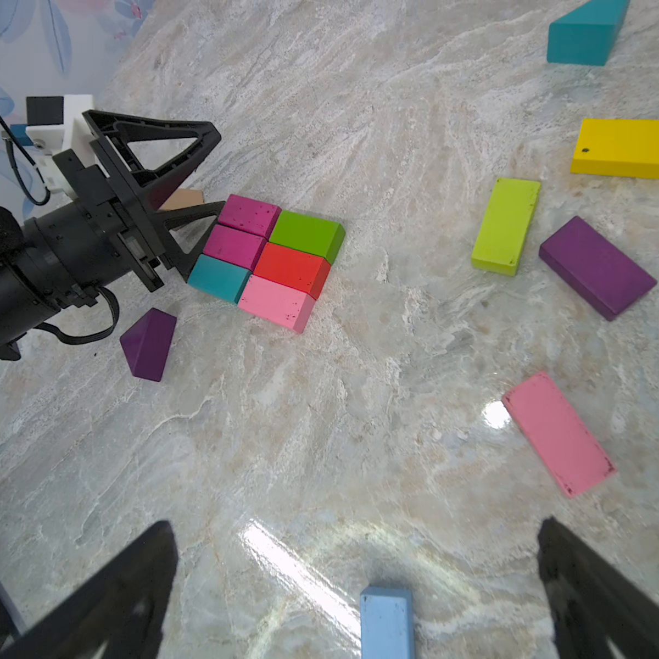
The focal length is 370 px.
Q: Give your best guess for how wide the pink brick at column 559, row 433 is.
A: roughly 3.0 cm
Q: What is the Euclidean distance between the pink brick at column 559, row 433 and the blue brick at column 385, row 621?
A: roughly 13.9 cm
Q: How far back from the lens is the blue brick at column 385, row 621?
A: roughly 20.9 cm
